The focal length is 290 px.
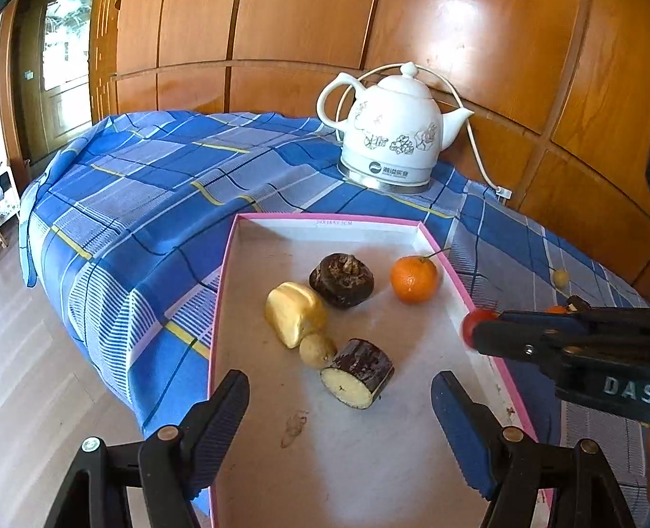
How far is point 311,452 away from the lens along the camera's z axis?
0.448 ft

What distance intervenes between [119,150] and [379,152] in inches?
21.10

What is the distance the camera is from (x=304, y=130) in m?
0.59

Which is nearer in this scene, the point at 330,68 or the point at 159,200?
the point at 159,200

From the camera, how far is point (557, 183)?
416 mm

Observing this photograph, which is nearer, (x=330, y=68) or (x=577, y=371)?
(x=577, y=371)

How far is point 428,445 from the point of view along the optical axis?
143mm

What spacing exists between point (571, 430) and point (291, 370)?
0.24 meters

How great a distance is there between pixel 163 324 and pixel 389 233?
221 millimetres

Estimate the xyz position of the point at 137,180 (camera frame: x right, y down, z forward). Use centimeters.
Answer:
(-28.9, -13.7, 37.2)

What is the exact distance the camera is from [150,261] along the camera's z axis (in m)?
0.24

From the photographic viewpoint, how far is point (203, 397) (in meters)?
0.16

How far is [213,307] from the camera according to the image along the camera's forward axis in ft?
0.69

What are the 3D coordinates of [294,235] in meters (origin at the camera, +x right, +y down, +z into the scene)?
(-0.029, -0.027, 0.276)

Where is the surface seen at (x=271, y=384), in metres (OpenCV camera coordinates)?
(-0.034, 0.073, 0.167)

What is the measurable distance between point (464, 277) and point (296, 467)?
0.23 m

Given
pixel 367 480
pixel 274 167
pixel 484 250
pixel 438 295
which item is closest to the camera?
pixel 367 480

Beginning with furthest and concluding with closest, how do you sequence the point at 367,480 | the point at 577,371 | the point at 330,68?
the point at 330,68
the point at 367,480
the point at 577,371

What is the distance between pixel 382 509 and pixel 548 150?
0.60 m

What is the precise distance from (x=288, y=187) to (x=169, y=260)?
191 mm

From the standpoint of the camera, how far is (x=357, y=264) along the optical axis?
22.2cm

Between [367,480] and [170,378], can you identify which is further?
[170,378]

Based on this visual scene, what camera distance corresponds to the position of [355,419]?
15.5 centimetres
